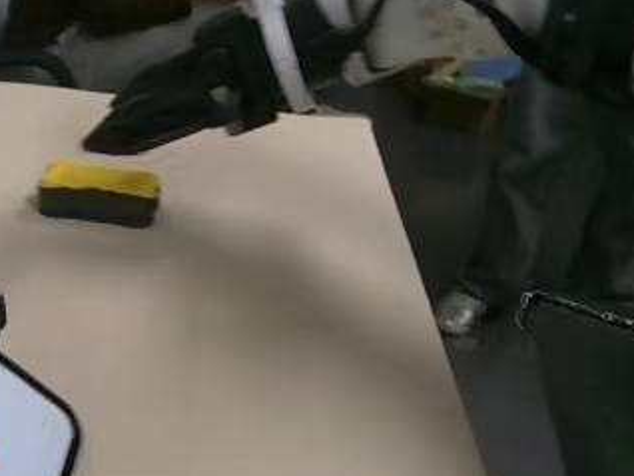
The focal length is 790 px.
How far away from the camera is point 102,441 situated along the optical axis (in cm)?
29.1

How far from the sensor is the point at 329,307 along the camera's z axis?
402mm

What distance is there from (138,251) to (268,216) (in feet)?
0.295

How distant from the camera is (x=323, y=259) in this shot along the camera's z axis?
44.1 cm

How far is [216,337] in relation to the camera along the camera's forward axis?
0.364 metres

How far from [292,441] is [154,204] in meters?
0.177

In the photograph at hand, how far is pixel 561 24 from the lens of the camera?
0.350 m

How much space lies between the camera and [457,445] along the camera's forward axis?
334 mm

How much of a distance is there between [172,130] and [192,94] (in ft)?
0.082

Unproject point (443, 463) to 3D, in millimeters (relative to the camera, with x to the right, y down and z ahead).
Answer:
(50, 91, 323)

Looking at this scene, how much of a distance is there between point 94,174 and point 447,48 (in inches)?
8.11

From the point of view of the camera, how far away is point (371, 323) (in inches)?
15.62

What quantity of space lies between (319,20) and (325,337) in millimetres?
159

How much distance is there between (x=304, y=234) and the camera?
46.2cm

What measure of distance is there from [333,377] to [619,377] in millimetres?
274

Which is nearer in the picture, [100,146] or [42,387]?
[42,387]

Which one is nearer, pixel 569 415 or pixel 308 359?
pixel 569 415

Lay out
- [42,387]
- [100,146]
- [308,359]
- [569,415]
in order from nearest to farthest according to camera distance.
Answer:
[569,415] < [42,387] < [308,359] < [100,146]

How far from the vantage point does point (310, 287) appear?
16.25 inches

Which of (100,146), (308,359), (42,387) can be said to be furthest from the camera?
(100,146)

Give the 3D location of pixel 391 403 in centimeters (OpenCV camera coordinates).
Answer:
(3.2, 7.2, 34.8)

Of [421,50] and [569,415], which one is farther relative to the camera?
[421,50]

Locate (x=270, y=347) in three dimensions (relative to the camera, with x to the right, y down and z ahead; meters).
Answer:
(-0.022, 0.051, 0.366)
